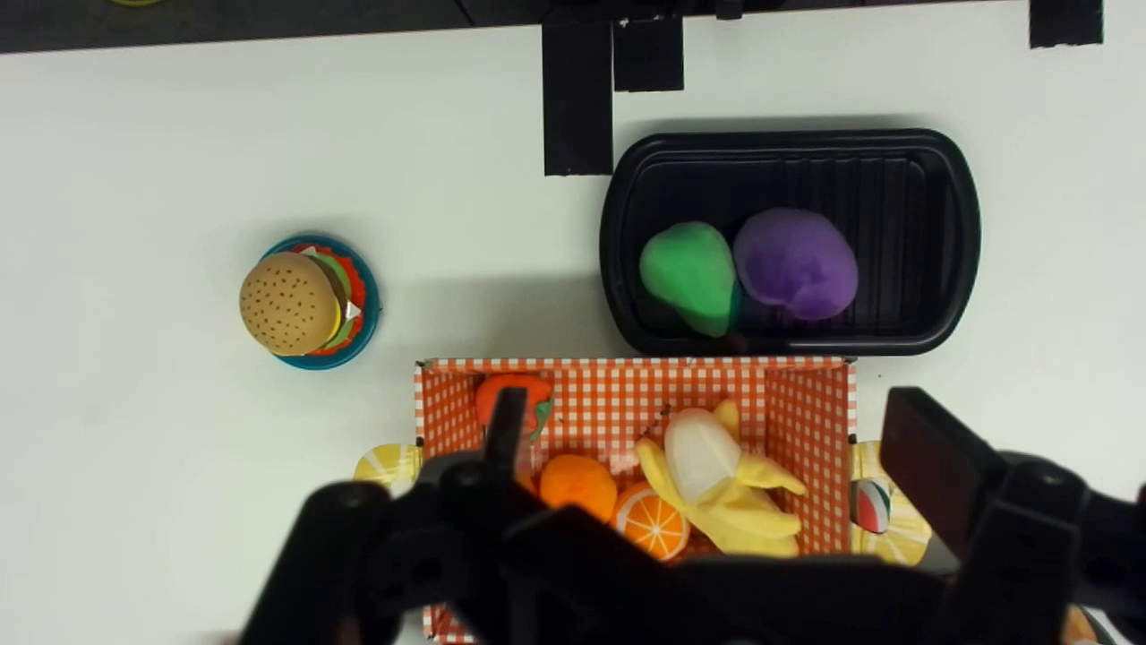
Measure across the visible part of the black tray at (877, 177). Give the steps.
True size ≈ 25.9 cm
Edges: (600, 247), (979, 240)
Size in pixels = √((979 - 600)² + (247 - 240)²) = 379 px
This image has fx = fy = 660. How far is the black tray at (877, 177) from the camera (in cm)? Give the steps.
Depth = focal length × true size / size in pixels = 660 × 25.9 / 379 = 45.1 cm
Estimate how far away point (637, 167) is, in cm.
45.4
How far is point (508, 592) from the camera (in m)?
0.10
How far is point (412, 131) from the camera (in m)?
0.48
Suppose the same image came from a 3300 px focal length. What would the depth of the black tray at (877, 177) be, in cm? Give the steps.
Depth = focal length × true size / size in pixels = 3300 × 25.9 / 379 = 225.5 cm
